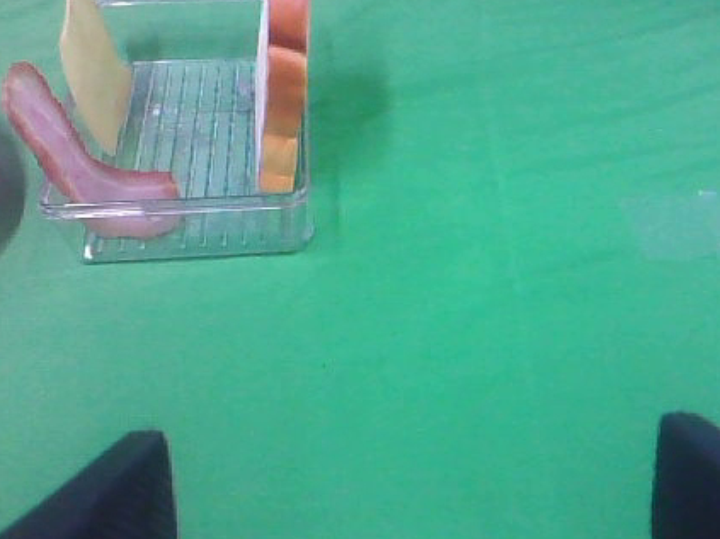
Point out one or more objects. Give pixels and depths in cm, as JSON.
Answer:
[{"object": "cheese slice", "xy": [94, 53], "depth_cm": 51.1}]

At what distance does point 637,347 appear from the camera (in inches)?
16.60

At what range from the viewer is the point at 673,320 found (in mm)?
432

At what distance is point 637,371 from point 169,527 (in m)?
0.337

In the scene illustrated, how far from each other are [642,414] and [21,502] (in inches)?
11.12

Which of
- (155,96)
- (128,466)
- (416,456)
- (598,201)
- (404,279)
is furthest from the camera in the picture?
(155,96)

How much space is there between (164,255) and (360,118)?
15.4cm

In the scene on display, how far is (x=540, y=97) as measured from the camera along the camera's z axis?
1.794 ft

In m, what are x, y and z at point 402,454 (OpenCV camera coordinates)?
(0.020, 0.085, 0.389)

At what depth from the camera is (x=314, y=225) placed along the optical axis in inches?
18.89

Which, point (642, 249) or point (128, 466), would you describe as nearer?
point (128, 466)

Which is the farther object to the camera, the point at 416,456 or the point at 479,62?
the point at 479,62

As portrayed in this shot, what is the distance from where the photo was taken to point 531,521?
367mm

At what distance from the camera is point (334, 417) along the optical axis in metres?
0.402

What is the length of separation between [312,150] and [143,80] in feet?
0.427

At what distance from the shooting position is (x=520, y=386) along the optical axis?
1.344 ft

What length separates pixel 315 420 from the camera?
1.317 ft

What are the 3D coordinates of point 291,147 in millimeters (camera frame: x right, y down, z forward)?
(-37, -67, 466)
